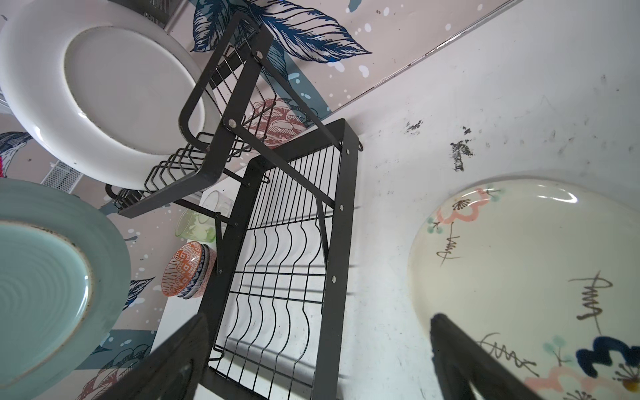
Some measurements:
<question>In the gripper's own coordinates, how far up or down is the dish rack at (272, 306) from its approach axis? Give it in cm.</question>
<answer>down 24.9</answer>
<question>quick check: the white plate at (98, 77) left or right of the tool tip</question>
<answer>left</answer>
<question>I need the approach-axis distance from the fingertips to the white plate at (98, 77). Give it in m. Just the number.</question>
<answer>0.195</answer>
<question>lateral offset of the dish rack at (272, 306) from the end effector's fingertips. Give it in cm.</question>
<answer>left 7.9</answer>
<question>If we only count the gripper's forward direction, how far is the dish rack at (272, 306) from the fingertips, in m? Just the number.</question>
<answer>0.209</answer>
